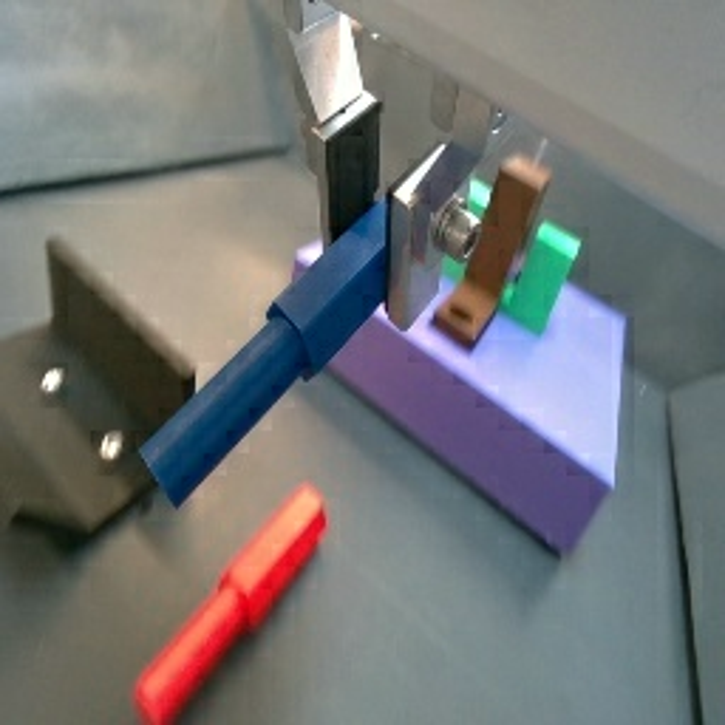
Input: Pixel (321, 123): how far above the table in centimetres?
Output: 15.9 cm.
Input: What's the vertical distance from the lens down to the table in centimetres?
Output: 19.1 cm.
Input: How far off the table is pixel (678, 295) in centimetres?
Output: 7.3 cm.
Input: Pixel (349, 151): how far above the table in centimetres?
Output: 15.4 cm.
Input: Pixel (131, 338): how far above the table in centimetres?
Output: 4.2 cm.
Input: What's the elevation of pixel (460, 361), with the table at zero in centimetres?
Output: 5.4 cm.
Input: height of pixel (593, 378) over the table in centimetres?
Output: 5.5 cm.
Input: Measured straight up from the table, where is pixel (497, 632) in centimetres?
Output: 0.0 cm.
